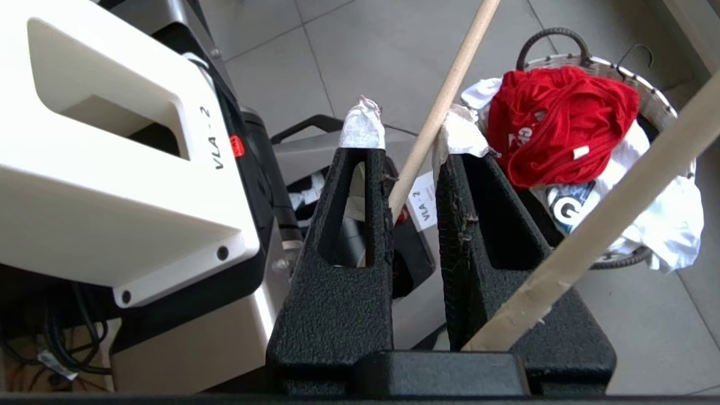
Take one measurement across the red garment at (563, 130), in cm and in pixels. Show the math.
Physical span ≈ 20.1 cm
Edge pixels: (559, 68), (568, 184)
Span in the image = √((568 - 559)² + (184 - 68)²) = 116 px
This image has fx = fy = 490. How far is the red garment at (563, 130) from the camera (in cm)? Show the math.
Distance = focal length × physical span / span in the image = 490 × 20.1 / 116 = 84.9 cm
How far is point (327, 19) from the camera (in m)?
1.55
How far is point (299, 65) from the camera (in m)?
1.54
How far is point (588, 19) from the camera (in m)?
1.28
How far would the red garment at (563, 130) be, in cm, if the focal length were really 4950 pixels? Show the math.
Distance = focal length × physical span / span in the image = 4950 × 20.1 / 116 = 857.7 cm
